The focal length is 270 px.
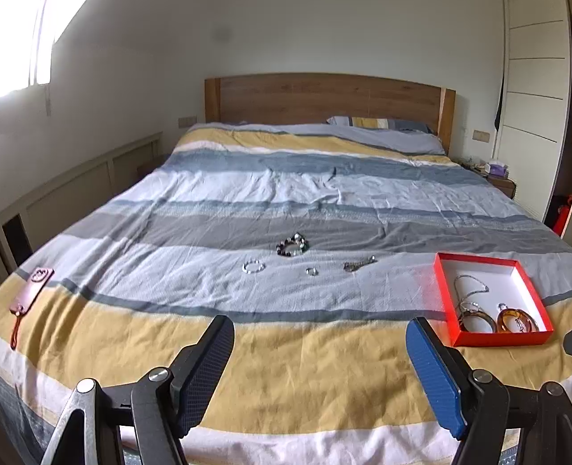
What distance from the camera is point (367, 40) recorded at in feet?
5.15

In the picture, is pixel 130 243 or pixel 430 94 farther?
pixel 430 94

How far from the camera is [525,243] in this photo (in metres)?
0.57

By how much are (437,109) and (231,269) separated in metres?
1.94

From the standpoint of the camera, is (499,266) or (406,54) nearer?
(499,266)

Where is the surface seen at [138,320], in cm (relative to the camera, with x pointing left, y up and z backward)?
(24.9, -14.0, -39.5)

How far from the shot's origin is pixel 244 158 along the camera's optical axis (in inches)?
52.26

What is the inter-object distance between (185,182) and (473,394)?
1.09 metres

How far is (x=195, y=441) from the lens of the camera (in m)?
0.22

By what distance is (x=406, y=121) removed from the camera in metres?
1.70

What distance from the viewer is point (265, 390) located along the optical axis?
28.9 centimetres

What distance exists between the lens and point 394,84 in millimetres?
1650

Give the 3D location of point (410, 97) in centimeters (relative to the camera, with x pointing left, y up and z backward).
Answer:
(-86.3, 99.2, -167.2)

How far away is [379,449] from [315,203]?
660mm

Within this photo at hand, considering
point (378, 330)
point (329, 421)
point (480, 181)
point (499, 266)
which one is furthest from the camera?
point (480, 181)

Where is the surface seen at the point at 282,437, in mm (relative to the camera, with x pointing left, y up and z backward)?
(11, -220, -238)

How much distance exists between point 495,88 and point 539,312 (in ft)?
7.11

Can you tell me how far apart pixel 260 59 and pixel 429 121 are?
4.351ft

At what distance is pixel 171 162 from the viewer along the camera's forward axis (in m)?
1.31

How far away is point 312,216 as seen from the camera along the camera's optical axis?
729 millimetres

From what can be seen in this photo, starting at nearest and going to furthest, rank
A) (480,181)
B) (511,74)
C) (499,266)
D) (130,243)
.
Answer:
(499,266)
(130,243)
(480,181)
(511,74)

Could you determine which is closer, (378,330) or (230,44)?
(378,330)

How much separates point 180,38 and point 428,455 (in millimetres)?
2530
